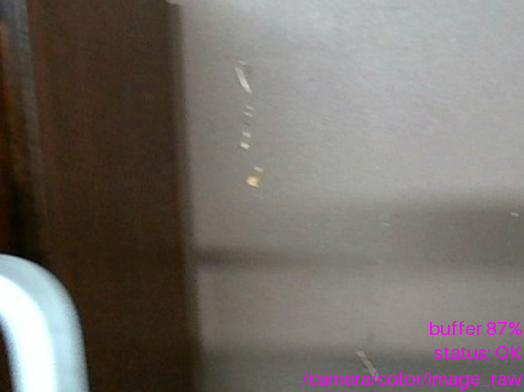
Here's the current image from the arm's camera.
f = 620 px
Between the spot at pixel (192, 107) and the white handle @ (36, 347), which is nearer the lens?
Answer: the white handle @ (36, 347)
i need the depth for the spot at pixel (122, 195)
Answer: 22.6 cm
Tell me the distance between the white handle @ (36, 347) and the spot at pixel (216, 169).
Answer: 15.5 cm
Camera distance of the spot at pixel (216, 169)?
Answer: 28.2 cm
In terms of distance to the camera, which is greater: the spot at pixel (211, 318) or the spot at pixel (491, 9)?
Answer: the spot at pixel (211, 318)
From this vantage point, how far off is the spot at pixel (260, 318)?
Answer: 28.9 cm
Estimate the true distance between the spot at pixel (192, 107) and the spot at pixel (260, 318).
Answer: 10.3 cm
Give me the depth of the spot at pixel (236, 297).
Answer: 29.0 cm
